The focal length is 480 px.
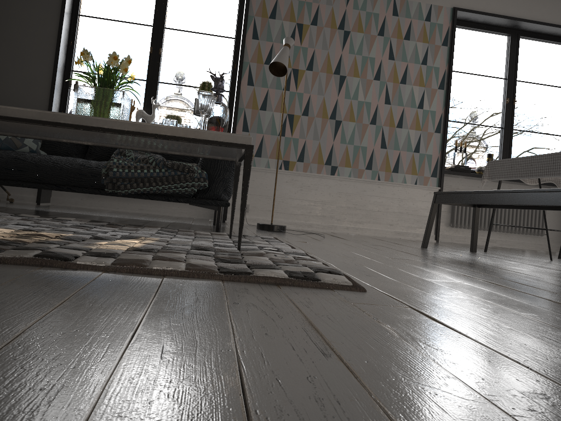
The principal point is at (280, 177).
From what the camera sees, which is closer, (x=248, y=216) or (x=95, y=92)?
(x=95, y=92)

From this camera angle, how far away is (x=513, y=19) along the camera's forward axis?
18.1 ft

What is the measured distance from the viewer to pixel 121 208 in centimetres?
506

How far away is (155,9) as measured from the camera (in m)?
5.13

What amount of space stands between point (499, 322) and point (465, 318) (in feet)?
0.28

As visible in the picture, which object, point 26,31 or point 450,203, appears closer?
point 450,203

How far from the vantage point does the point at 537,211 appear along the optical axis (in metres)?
5.69

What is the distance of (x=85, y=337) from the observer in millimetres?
719

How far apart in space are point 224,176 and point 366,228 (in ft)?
7.59

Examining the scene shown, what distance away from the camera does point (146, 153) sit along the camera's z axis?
3.53 meters

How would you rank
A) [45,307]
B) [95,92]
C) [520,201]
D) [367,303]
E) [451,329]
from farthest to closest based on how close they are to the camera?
[520,201] → [95,92] → [367,303] → [451,329] → [45,307]

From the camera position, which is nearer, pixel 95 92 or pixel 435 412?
pixel 435 412

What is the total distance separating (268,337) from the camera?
0.81 metres

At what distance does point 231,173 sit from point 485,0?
13.0 ft

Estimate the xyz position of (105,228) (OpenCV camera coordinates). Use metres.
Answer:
(-0.91, 0.27, 2.53)

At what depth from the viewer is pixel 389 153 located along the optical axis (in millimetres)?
5257

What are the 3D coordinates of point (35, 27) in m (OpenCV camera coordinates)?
(-2.40, -1.47, 4.75)

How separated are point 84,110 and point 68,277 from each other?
1.25m

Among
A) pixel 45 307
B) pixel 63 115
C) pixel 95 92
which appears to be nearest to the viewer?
pixel 45 307

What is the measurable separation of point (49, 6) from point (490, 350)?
5.12 meters

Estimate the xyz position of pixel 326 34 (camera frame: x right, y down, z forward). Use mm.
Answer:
(497, -1530, 5206)

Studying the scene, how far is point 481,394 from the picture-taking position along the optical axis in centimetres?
64

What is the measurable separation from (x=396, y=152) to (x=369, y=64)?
0.99 m
